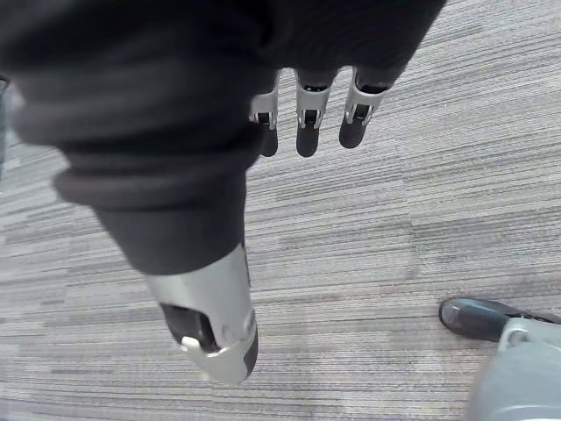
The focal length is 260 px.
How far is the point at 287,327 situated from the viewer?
1.862ft

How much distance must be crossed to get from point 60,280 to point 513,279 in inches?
46.32

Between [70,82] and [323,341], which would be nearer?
[70,82]

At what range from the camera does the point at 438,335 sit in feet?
1.56

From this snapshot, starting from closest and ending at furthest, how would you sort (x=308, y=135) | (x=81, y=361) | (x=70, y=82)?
(x=70, y=82)
(x=308, y=135)
(x=81, y=361)

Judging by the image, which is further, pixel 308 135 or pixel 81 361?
pixel 81 361

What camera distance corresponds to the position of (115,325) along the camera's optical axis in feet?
2.39

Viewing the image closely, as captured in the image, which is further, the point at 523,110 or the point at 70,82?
the point at 523,110

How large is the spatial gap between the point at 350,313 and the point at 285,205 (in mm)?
273

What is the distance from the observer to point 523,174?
0.48 meters

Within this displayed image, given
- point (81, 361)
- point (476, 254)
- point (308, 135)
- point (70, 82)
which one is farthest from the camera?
point (81, 361)

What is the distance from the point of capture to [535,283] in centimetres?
44.0

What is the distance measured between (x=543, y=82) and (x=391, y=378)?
2.101 ft

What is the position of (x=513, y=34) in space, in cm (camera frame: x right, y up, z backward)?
(50.9, 39.5, -54.3)

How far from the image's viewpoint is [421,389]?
1.540 feet

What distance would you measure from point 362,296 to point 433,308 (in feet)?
0.41

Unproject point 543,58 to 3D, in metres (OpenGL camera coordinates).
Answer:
(0.542, 0.327, -0.512)

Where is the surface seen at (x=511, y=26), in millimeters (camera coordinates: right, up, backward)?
(510, 416, -548)

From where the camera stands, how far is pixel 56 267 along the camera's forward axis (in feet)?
2.89

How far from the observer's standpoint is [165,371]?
0.64 m

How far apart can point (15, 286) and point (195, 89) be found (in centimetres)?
131.3

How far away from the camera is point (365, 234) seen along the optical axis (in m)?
0.55

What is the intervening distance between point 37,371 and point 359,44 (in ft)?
3.80
